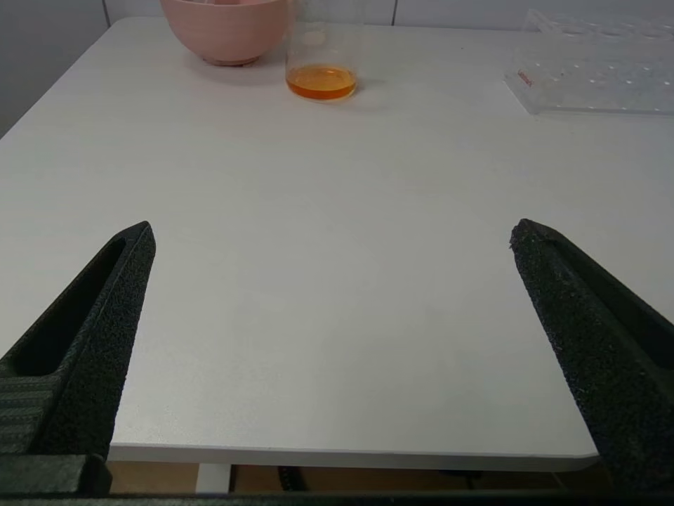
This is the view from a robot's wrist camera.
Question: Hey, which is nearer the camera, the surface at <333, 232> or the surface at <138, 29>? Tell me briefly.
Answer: The surface at <333, 232> is in front.

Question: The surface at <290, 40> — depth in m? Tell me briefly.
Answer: Depth: 0.438 m.

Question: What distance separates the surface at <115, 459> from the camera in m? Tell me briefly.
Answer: Roughly 0.207 m from the viewpoint.

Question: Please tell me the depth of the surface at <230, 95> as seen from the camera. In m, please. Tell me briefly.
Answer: 0.448 m, roughly.

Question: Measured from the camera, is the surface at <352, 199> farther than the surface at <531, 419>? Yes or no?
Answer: Yes.

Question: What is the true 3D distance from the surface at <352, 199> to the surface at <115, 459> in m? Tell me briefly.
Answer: Roughly 0.226 m.

